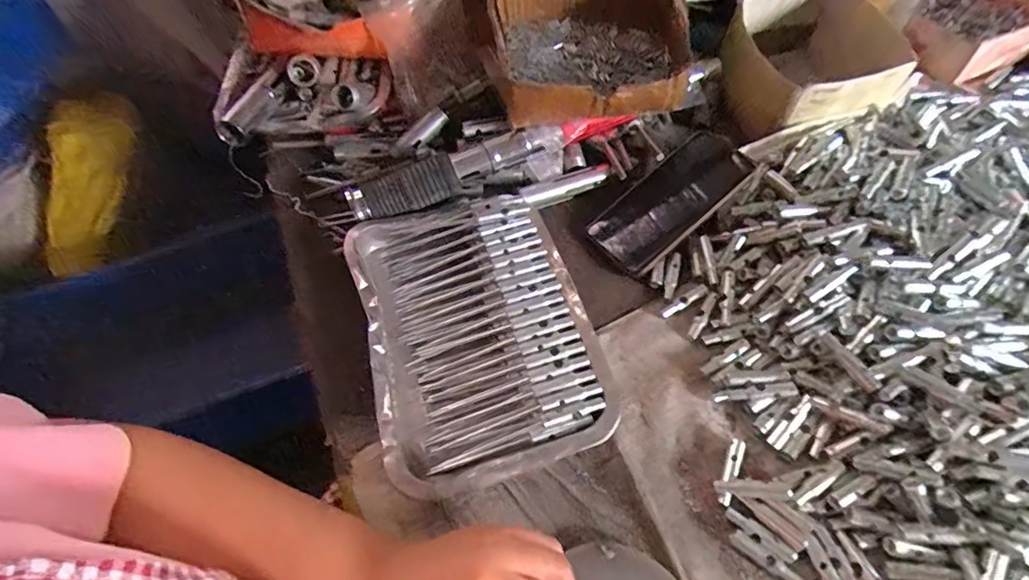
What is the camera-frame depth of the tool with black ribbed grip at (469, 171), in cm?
50.8
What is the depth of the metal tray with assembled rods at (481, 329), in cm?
44.9
